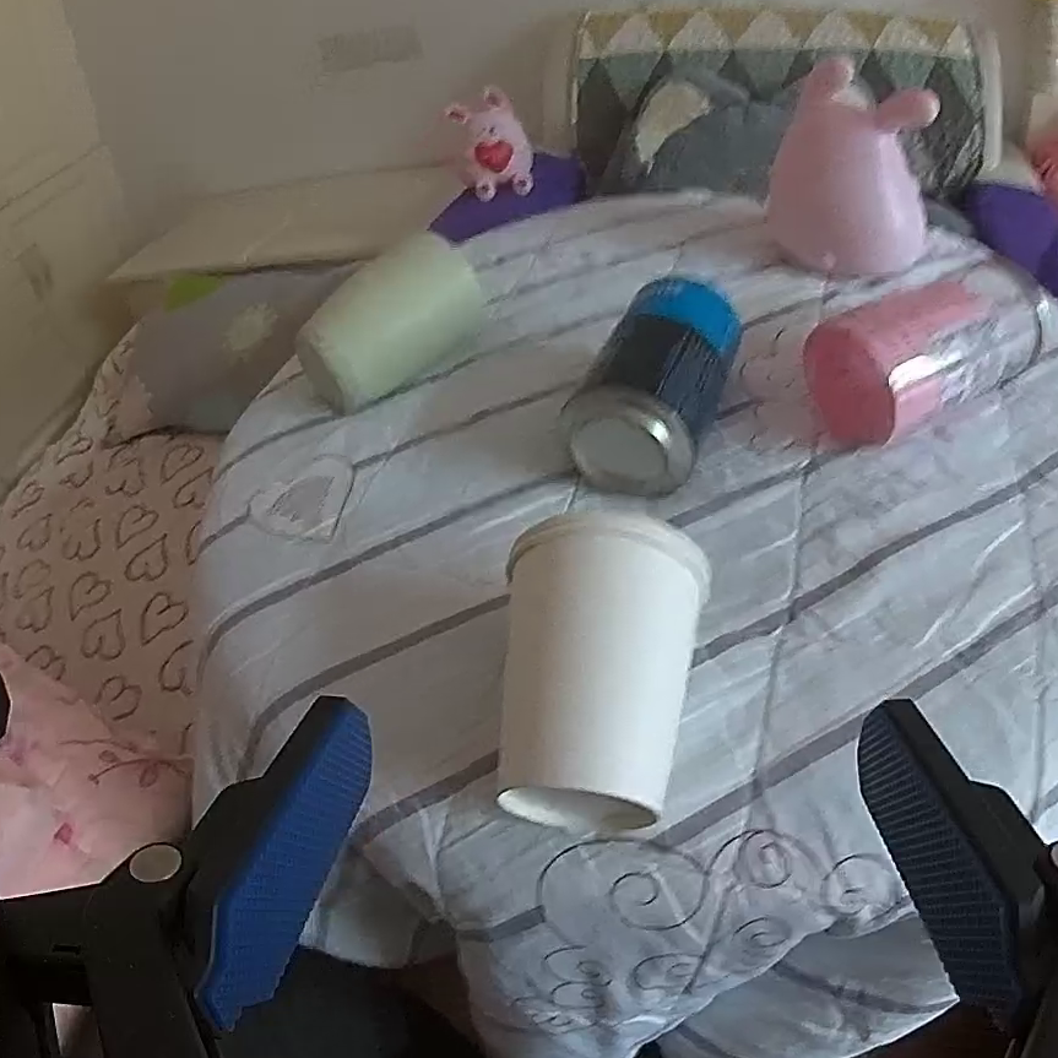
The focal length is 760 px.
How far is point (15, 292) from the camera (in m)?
1.41
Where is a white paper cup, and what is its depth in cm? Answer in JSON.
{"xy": [596, 673], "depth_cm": 22.7}
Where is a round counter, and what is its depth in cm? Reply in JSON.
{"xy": [994, 580], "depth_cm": 29.2}
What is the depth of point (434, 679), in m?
0.29
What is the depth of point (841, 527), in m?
0.33
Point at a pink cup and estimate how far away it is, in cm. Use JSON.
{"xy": [891, 364], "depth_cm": 32.1}
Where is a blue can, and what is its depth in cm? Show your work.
Pixel: (652, 381)
Edge pixels: (597, 359), (717, 419)
Apparent size = √((717 - 597)² + (419 - 359)²) = 134 px
Actual size ≈ 6.2 cm
Distance from the camera = focal length · actual size / apparent size = 760 · 6.2 / 134 = 35.2 cm
